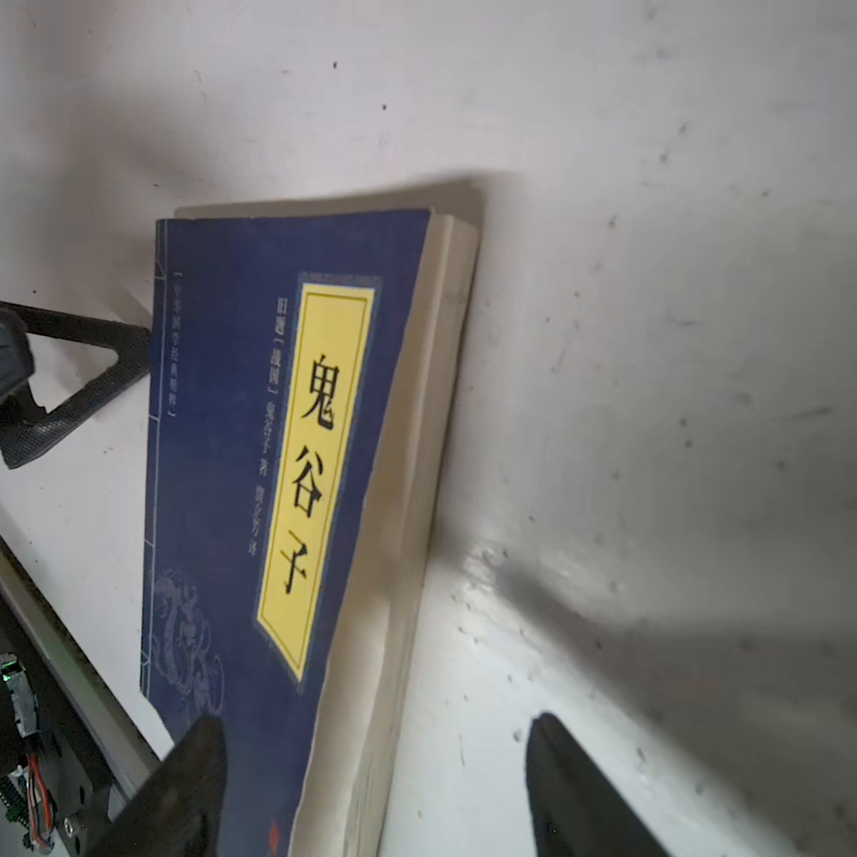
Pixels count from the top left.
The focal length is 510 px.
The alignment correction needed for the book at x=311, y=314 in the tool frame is 1.5 centimeters left and 5.7 centimeters up.
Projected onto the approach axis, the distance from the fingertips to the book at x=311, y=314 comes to 6.9 centimeters.
